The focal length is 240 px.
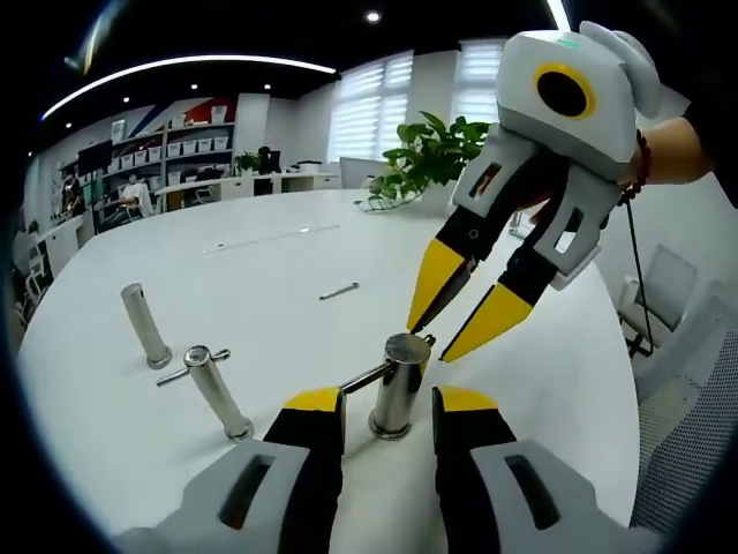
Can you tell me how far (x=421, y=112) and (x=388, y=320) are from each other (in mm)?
769

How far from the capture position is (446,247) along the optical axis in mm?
121

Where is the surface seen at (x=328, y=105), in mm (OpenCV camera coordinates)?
(-1072, -3379, 3738)

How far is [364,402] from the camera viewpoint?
14.2cm

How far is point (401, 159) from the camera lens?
0.759 metres

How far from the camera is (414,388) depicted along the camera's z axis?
0.336 feet

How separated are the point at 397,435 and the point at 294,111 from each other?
6197 millimetres

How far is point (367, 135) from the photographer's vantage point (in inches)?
128.90

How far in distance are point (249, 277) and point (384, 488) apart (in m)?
0.265

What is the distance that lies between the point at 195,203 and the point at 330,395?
4627 mm

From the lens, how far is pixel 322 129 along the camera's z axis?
3996mm

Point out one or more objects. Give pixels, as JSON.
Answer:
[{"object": "thin cotter pin", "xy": [355, 377]}]

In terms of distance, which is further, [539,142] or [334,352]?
[334,352]

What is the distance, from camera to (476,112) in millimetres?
2019

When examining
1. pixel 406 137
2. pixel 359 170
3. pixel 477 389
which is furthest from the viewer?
pixel 359 170

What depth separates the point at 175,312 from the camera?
182 millimetres

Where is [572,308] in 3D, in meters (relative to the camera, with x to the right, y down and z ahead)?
(0.285, 0.041, 0.288)
